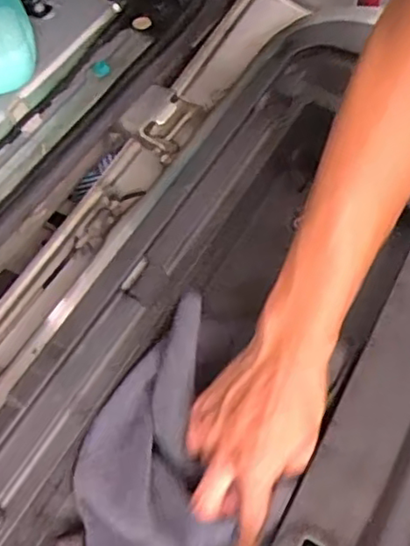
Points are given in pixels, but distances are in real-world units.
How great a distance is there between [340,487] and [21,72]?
18.97 inches

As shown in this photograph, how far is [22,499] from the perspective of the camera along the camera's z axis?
1.431 ft

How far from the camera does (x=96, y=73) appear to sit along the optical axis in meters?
0.64

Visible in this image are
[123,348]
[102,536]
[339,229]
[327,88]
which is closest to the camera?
[339,229]

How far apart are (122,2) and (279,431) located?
518 millimetres

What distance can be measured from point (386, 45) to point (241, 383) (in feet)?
0.78

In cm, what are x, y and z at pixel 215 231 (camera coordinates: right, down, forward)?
(0.9, -3.7, 54.9)

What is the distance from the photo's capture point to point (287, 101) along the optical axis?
623 mm

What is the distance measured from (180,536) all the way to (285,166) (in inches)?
13.60

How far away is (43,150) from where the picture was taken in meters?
0.59

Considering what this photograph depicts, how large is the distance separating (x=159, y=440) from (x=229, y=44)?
0.47 m

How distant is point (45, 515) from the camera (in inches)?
18.16

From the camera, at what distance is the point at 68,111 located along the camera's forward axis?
24.24 inches

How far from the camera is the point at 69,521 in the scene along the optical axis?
0.48 m

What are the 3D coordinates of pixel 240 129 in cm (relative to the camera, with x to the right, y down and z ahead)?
(3.5, -14.1, 59.9)

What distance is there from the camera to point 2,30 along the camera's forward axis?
59.9 centimetres

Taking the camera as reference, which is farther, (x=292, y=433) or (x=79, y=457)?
(x=79, y=457)

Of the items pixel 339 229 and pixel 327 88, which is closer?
pixel 339 229

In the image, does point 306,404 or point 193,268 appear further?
point 193,268

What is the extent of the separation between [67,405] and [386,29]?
336mm

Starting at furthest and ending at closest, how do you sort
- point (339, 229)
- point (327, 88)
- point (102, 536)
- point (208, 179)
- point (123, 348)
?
point (327, 88) → point (208, 179) → point (123, 348) → point (102, 536) → point (339, 229)

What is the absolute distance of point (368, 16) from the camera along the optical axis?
681mm

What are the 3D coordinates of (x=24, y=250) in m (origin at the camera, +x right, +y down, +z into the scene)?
(-0.189, -0.025, 0.661)
